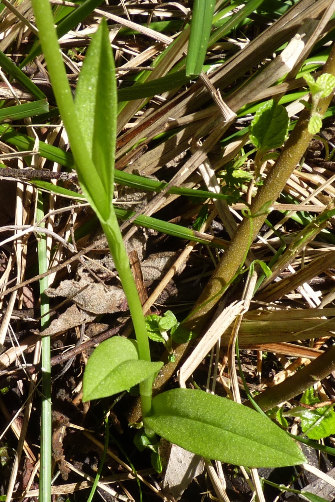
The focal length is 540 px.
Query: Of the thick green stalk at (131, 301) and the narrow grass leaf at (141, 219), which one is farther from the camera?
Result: the narrow grass leaf
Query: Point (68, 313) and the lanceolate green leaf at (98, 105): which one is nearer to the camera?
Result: the lanceolate green leaf at (98, 105)
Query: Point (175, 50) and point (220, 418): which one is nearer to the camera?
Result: point (220, 418)
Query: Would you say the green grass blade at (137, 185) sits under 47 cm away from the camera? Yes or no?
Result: yes
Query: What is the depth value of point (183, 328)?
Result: 21 cm
